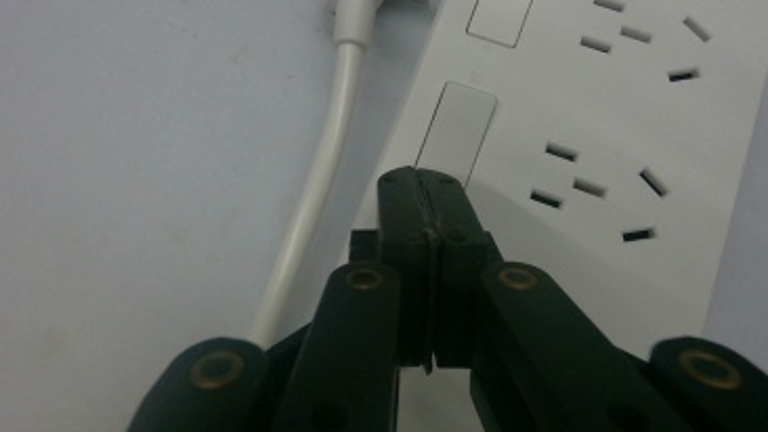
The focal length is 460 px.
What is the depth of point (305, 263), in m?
0.137
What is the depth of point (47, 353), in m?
0.136
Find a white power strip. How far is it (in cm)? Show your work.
Pixel: (580, 108)
Edges: (418, 67), (746, 149)
Span in pixels = √((746 - 418)² + (149 - 67)²) = 338 px
Actual span ≈ 8.4 cm
Distance = focal length · actual span / span in pixels = 460 · 8.4 / 338 = 11.4 cm
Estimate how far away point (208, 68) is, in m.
0.152
